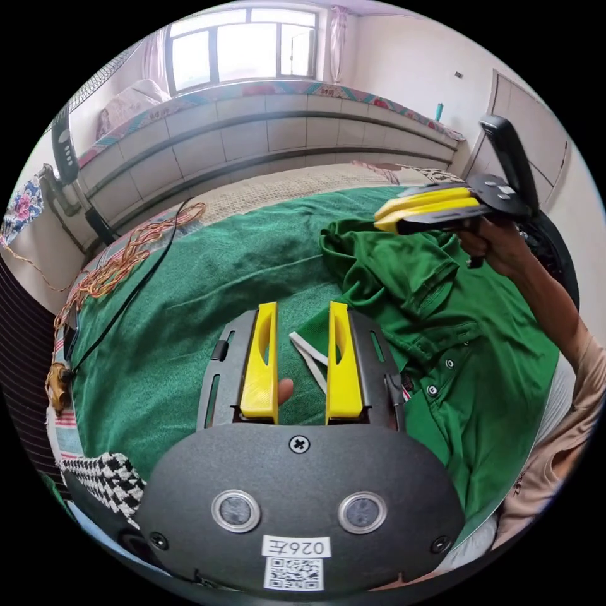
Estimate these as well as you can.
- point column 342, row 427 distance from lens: 5cm
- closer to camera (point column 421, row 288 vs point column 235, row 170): point column 421, row 288
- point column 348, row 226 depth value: 30cm
